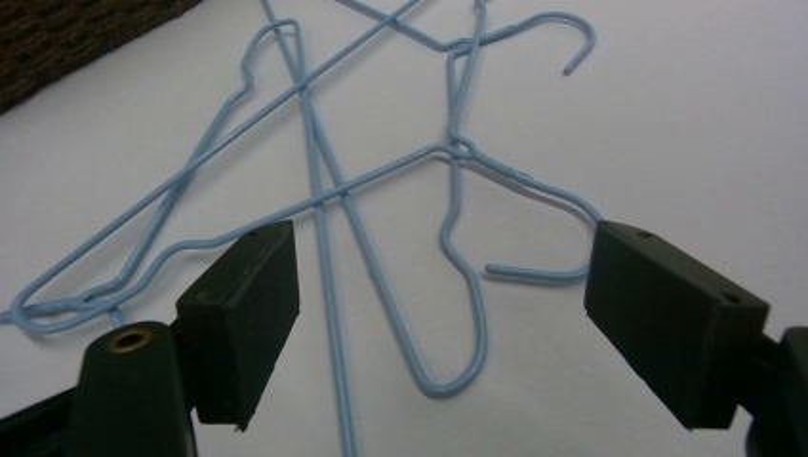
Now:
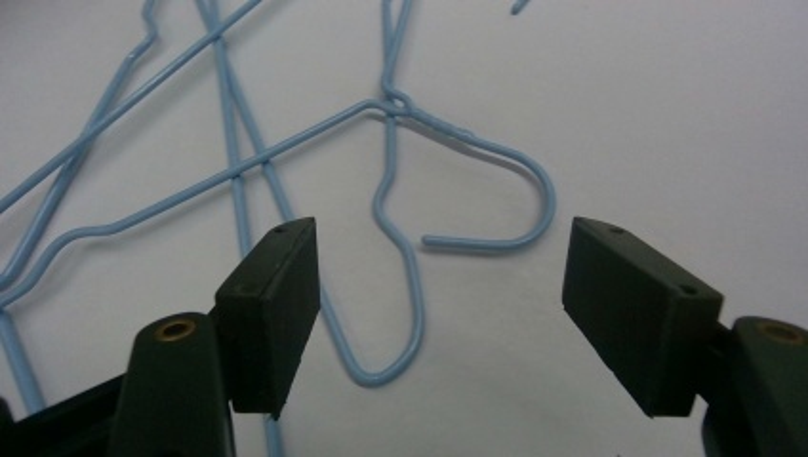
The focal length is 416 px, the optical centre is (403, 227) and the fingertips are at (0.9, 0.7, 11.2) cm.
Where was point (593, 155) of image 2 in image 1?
[642, 200]
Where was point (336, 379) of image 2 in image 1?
[406, 390]
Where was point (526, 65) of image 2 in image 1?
[578, 119]
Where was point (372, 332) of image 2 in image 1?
[439, 348]
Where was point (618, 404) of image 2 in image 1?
[672, 430]
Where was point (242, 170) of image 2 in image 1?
[323, 200]
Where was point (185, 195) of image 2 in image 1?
[273, 218]
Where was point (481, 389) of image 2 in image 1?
[541, 407]
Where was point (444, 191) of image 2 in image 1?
[505, 226]
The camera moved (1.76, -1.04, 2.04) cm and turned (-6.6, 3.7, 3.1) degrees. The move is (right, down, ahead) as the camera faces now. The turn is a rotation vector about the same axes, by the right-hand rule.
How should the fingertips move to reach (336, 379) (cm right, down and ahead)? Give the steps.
In image 1: (406, 390)
Lens distortion: small
Corrected for the turn = (406, 390) rotated by (6.6, -3.7, -3.1) degrees = (387, 337)
Disparity in x = 387 - 336 = 51 px
Pixels from centre = 387 - 403 = -16 px
Depth = (focal length × move right - pixels from centre × move ahead) / disparity = (416 × 1.76 - (-16) × 2.04) / 51 = (732.16 - (-32.64)) / 51 = 764.8 / 51 = 15.0 cm
Right of the camera = (x - centre x) × depth / focal length = (336 - 403) × 15.0 / 416 = -2.4 cm
Down from the camera = (y - centre y) × depth / focal length = (379 - 227) × 15.0 / 416 = 5.5 cm
Offset = (right, down, depth) - fingertips = (-2.4, 5.5, 15.0) - (0.9, 0.7, 11.2) = (-3.3, 4.8, 3.8) cm
Would the fingertips close on that exact spot? no
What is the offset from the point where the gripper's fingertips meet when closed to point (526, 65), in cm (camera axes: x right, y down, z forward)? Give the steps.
In image 1: (578, 119)
Lens distortion: small
Corrected for the turn = (578, 119) rotated by (6.6, -3.7, -3.1) degrees = (546, 61)
Disparity in x = 546 - 526 = 20 px
Pixels from centre = 546 - 403 = 143 px
Depth = (focal length × move right - pixels from centre × move ahead) / disparity = (416 × 1.76 - 143 × 2.04) / 20 = (732.16 - 291.72) / 20 = 440.44 / 20 = 22.0 cm
Right of the camera ≈ 6.6 cm
Down from the camera ≈ -8.7 cm
Offset = (right, down, depth) - fingertips = (6.6, -8.7, 22.0) - (0.9, 0.7, 11.2) = (5.7, -9.4, 10.8) cm
Would the fingertips close on that exact spot? no
